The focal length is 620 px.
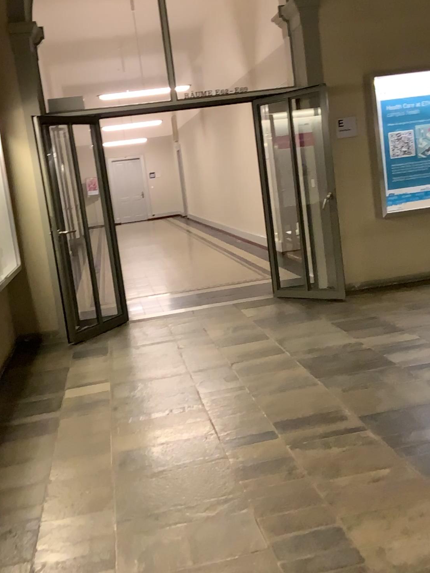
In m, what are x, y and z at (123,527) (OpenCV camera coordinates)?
(-0.39, 1.01, 2.67)

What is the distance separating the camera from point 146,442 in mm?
3468

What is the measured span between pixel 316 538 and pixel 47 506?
1251mm

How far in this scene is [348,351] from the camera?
458cm

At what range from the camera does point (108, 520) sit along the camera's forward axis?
2.73 m

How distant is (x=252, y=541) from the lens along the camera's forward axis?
2469 mm

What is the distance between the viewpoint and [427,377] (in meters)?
3.89

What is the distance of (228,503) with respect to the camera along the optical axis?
2.75 metres

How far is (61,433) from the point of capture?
3720 millimetres

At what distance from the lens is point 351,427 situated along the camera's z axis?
131 inches

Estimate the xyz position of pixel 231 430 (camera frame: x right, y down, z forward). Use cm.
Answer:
(9, 79, 349)

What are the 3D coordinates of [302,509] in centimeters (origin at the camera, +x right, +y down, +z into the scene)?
(36, 92, 264)

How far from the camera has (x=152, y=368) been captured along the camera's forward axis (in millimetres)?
4706

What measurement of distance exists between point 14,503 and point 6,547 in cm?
36
